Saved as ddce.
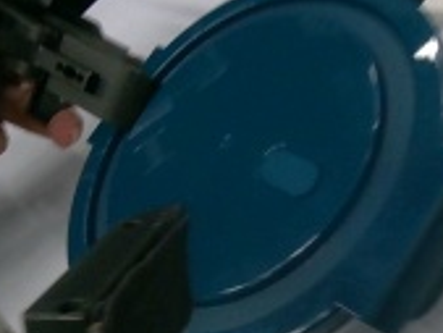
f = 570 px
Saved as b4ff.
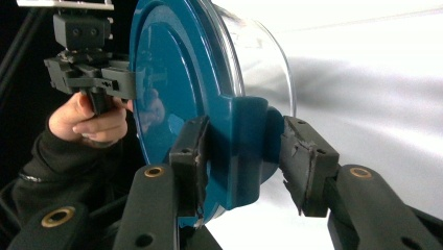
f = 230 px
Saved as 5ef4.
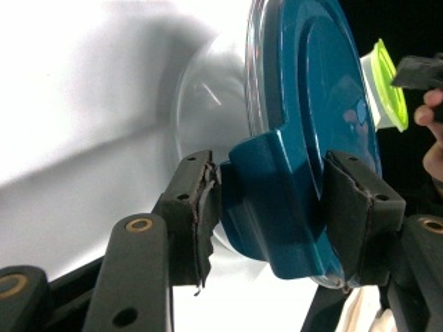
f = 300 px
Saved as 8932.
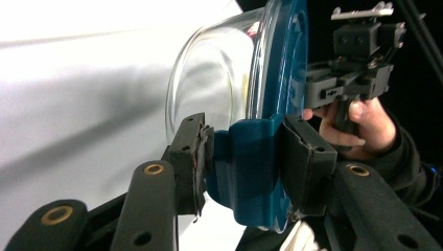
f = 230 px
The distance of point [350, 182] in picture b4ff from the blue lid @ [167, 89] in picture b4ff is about 124 millimeters.
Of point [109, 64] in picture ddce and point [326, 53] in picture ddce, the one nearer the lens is point [326, 53] in picture ddce.
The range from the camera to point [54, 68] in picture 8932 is 180 millimeters.
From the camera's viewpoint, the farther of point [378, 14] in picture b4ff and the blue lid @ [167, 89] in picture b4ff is point [378, 14] in picture b4ff.
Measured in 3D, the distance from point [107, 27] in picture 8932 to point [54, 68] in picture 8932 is 68 millimeters.
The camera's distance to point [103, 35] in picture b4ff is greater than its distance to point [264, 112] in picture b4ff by 159 millimeters.
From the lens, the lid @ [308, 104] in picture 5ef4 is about 104 millimeters away.
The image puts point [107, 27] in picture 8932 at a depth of 219 millimeters.
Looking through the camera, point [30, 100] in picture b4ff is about 897 millimeters away.
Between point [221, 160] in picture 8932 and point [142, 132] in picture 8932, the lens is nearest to point [221, 160] in picture 8932.
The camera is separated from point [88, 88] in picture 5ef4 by 129 millimeters.
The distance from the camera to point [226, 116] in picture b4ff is 88 millimeters.
